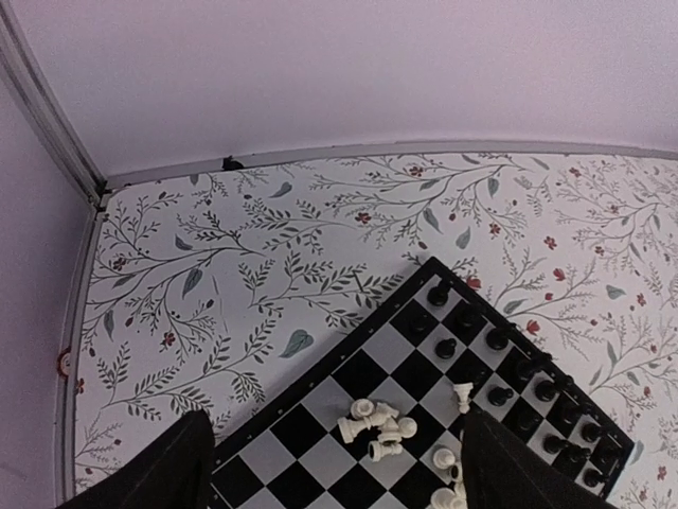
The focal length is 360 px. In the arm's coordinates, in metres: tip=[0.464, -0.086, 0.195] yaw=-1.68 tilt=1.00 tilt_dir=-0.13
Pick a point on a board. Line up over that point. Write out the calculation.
Board: pixel (340, 414)
Where the gripper would land: (330, 443)
Gap right in the image ≈ 0.008 m
Gap up in the image ≈ 0.023 m
Image right, in the arm's axes = (cos(yaw), sin(yaw)) = (cos(-1.68), sin(-1.68)) = (-0.109, -0.994)
Image up, in the arm's axes = (-sin(yaw), cos(yaw)) = (0.994, -0.109)
Move = gap right × image right + gap up × image up = 0.008 × (-0.109, -0.994) + 0.023 × (0.994, -0.109) = (0.022, -0.010) m
New position = tip + move = (0.464, -0.086) + (0.022, -0.010) = (0.486, -0.096) m
Length of the move = √(0.022² + (-0.010)²) = 0.024 m
Already lined up (within 0.02 m)? 0.024 ≥ 0.02, so no
